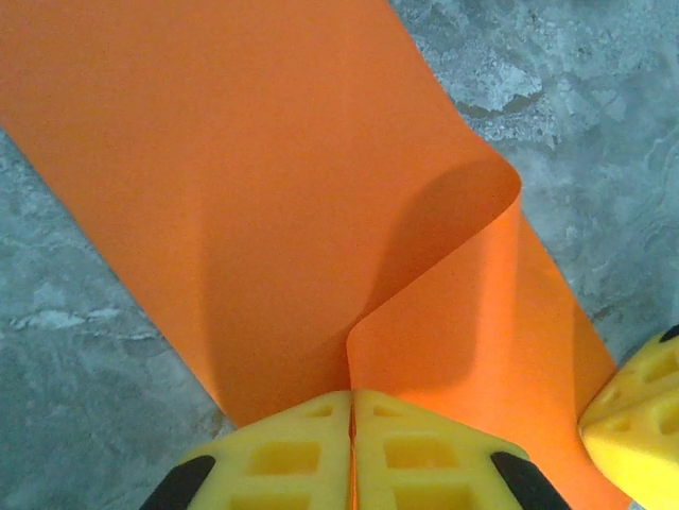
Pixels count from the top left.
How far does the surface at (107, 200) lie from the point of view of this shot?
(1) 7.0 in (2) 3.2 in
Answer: (2) 3.2 in
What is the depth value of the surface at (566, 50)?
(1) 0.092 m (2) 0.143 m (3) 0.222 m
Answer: (2) 0.143 m
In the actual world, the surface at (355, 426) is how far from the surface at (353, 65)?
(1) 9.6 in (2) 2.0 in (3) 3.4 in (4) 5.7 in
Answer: (3) 3.4 in
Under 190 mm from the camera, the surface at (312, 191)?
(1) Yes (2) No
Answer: (1) Yes
